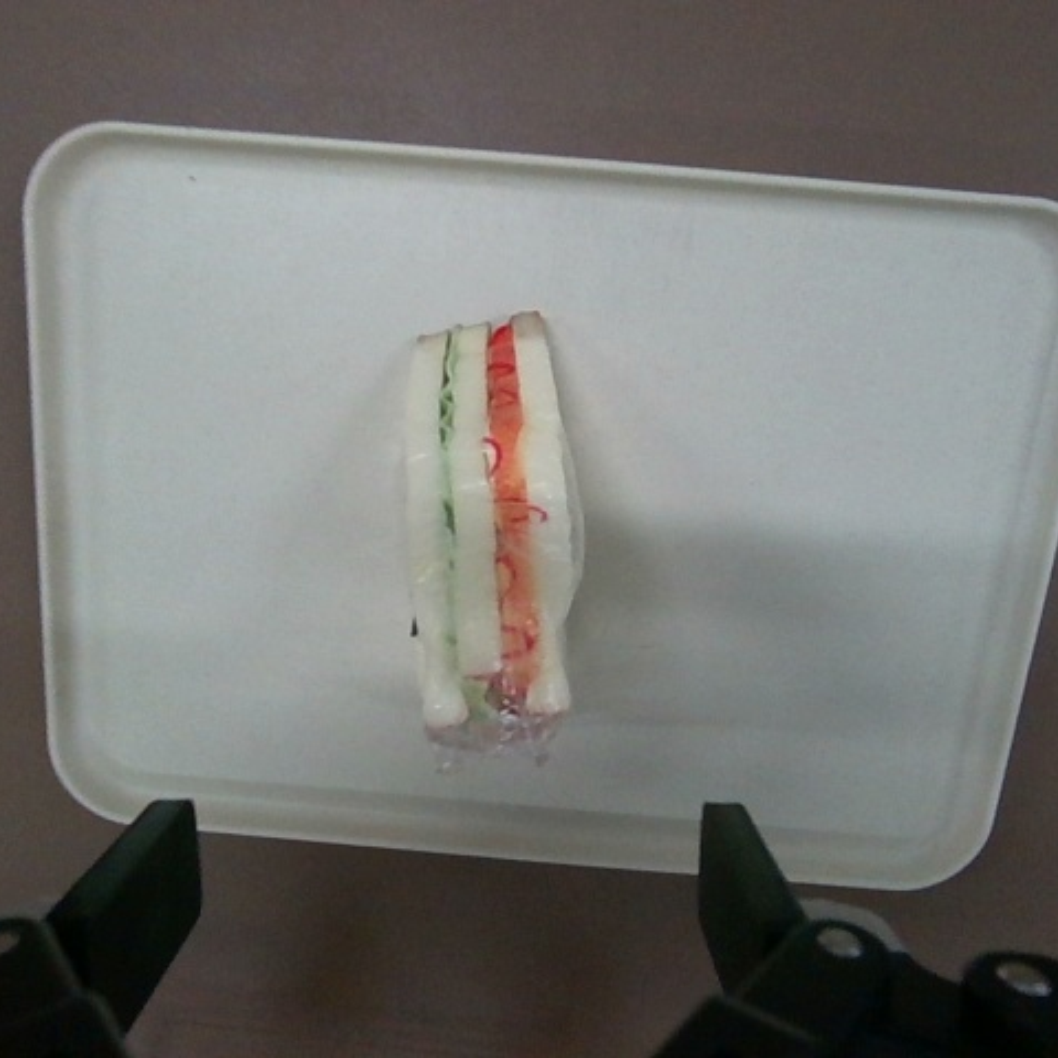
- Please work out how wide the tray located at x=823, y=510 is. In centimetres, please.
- Just about 26.8 centimetres.
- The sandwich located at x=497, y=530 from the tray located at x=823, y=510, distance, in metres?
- ~0.136 metres
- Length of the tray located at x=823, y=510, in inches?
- 15.1 inches, roughly.
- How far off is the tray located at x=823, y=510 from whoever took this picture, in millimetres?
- It's roughly 319 millimetres from the lens.
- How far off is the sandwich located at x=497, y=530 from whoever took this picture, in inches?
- It's roughly 10.0 inches from the lens.
